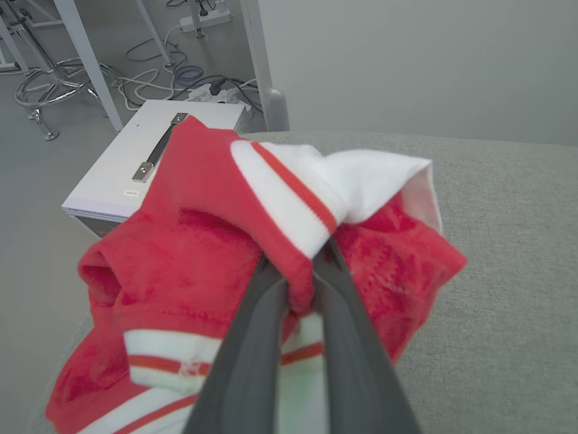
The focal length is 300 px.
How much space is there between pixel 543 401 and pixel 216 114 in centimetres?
67.8

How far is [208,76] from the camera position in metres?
0.993

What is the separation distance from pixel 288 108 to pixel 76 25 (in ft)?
1.893

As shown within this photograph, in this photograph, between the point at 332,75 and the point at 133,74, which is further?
the point at 133,74

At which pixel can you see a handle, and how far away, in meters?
(146,162), 0.590 meters

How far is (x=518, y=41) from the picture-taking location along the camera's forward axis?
372 mm

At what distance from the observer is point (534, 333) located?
16.5 cm

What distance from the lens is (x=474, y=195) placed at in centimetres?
22.6

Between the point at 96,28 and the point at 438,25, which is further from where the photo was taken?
the point at 96,28

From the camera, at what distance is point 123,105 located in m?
1.028

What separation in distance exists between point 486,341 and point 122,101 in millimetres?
1235

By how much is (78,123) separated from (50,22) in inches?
40.75

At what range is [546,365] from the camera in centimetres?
15.5

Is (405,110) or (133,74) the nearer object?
(405,110)

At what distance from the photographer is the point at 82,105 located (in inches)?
42.56

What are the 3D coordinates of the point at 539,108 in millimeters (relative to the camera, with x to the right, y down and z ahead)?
(387, -167, 435)

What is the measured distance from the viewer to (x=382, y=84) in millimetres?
481

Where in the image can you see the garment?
[188,264]

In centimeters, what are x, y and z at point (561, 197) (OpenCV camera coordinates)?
(20.8, -1.5, 21.6)
